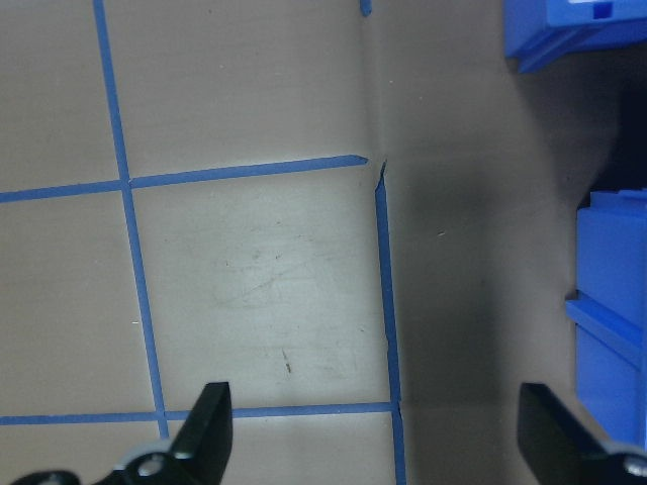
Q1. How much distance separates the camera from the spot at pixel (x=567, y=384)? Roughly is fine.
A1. About 17 inches.

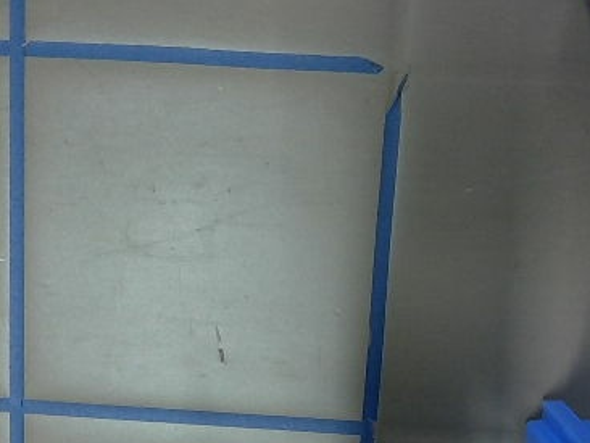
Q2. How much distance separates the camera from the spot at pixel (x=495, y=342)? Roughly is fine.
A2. About 19 inches.

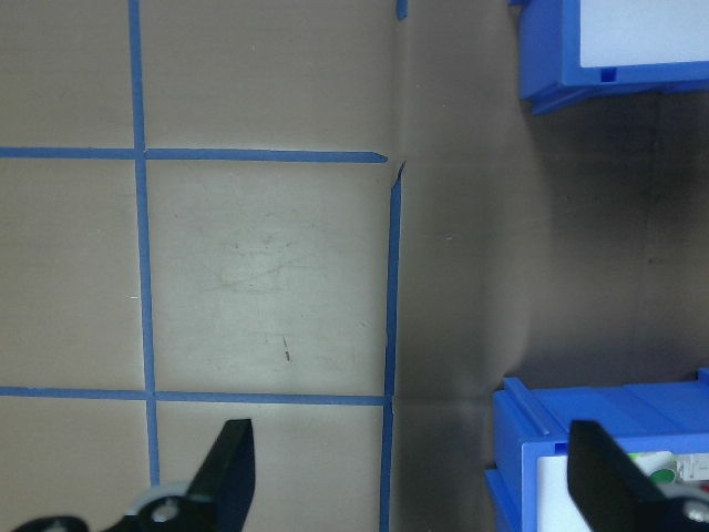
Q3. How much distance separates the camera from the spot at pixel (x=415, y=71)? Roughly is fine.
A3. About 18 inches.

